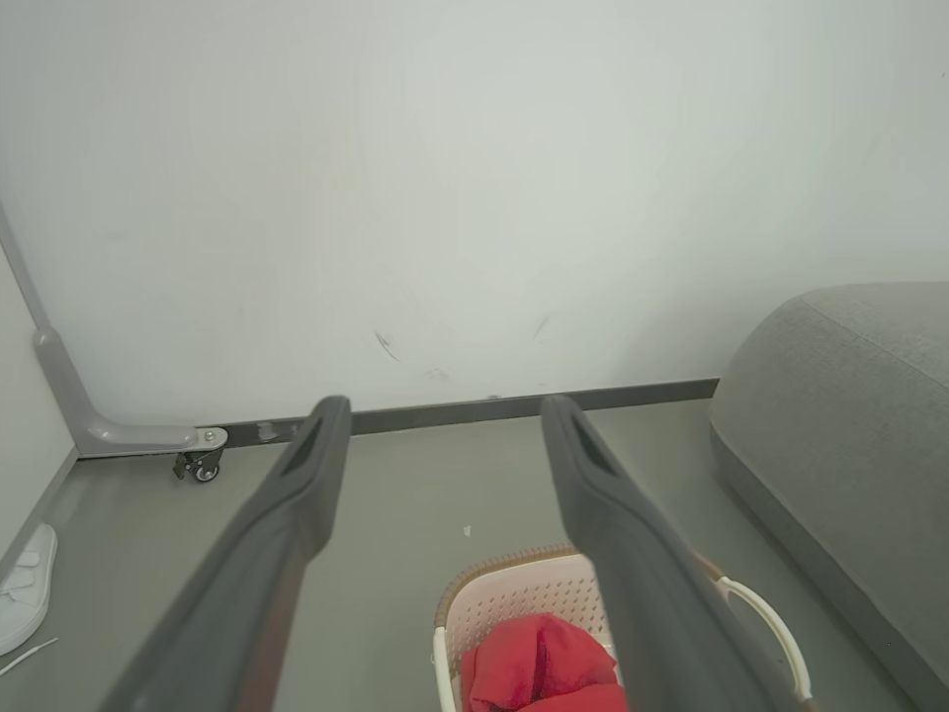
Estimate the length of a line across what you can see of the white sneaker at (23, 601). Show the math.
Physical span ≈ 5.7 cm
Edges: (0, 587), (44, 615)
Span in the image = √((44 - 0)² + (615 - 587)²) = 52 px
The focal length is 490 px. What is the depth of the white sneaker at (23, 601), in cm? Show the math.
Depth = focal length · physical span / span in the image = 490 · 5.7 / 52 = 53.7 cm
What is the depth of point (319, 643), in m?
0.534
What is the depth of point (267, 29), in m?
0.515
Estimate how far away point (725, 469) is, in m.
0.709
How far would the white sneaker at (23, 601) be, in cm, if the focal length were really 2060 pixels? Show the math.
Depth = focal length · physical span / span in the image = 2060 · 5.7 / 52 = 225.8 cm
